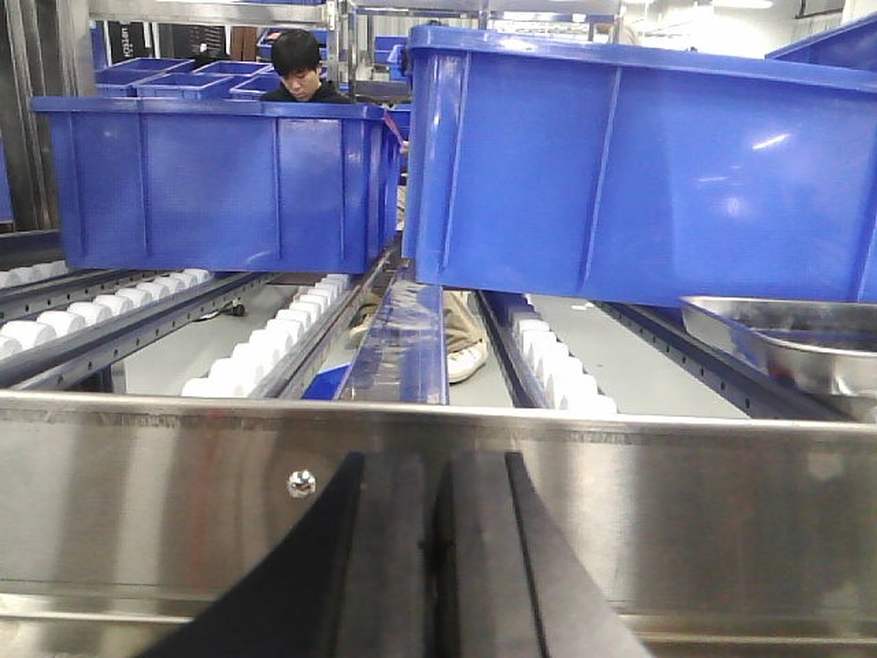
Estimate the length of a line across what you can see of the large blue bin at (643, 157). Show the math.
Actual size ≈ 17.6 cm
Edges: (630, 302), (654, 50)
Size in the image = √((654 − 630)² + (302 − 50)²) = 253 px
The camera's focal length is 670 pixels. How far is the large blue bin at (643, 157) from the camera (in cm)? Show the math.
Distance from the camera = focal length × actual size ÷ size in the image = 670 × 17.6 ÷ 253 = 46.6 cm
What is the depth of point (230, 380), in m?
0.359
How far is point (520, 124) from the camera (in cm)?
45.8
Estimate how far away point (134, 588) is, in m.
0.218
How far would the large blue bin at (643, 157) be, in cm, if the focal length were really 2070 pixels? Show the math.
Distance from the camera = focal length × actual size ÷ size in the image = 2070 × 17.6 ÷ 253 = 144.0 cm
